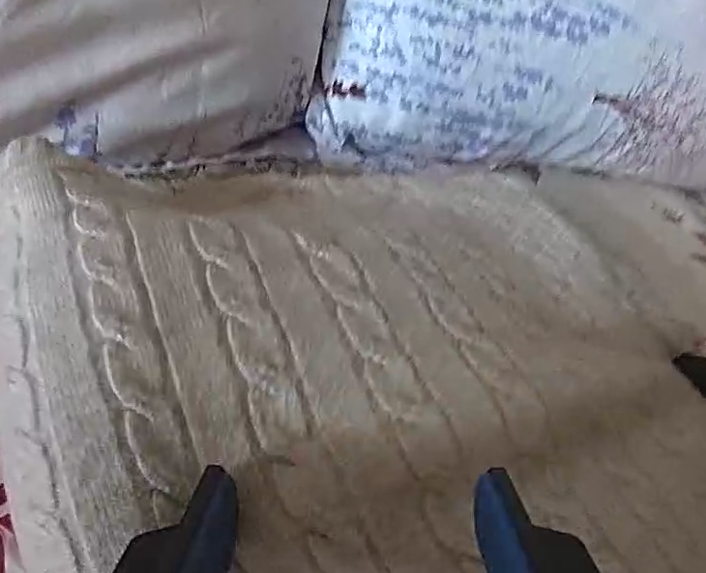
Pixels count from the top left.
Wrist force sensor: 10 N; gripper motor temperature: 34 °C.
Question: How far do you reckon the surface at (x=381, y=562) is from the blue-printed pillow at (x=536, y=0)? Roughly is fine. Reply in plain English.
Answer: The segment joining the surface at (x=381, y=562) and the blue-printed pillow at (x=536, y=0) has a length of 11 in.

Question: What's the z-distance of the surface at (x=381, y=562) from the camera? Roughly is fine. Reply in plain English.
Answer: Seen from the camera, the surface at (x=381, y=562) lies at a depth of 4 in.

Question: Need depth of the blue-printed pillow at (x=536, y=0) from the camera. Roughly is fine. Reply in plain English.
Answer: The blue-printed pillow at (x=536, y=0) is at a depth of 11 in.

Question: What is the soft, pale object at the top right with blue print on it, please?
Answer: A pillow.

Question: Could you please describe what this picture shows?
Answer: A beige cable-knit blanket is spread out in front of two pillows with printed patterns, with the two dark and blue fingers of a gripper at the bottom edge.

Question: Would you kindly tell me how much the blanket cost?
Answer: Sorry, the photo can't tell me that.

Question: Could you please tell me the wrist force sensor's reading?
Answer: 10 N.

